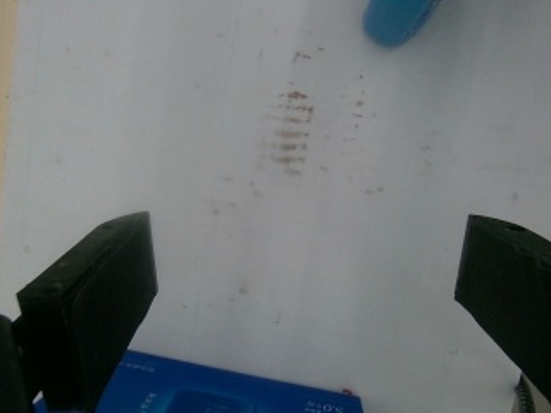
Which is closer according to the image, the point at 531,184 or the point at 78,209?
the point at 531,184

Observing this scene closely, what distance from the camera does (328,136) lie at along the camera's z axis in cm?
32.3

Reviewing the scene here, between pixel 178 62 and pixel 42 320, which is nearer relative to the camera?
pixel 42 320

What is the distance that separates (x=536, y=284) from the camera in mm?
69

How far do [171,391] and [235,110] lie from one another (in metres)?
0.243

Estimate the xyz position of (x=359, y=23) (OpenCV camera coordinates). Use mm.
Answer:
(70, -153, 312)

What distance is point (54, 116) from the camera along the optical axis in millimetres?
338

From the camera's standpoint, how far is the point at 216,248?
1.109 feet

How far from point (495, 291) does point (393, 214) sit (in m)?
0.254

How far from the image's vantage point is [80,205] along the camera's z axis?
343 millimetres

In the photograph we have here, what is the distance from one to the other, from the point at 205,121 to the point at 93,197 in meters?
0.126

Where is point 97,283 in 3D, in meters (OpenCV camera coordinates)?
(-0.033, 0.014, 0.068)

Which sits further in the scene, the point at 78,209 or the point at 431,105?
the point at 78,209

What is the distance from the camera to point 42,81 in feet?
1.102

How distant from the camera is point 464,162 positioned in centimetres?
31.9

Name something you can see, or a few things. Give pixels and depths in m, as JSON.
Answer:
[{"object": "bottle", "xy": [398, 19], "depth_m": 0.261}]

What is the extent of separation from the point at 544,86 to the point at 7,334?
0.384m

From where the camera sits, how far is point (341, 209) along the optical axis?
1.077ft
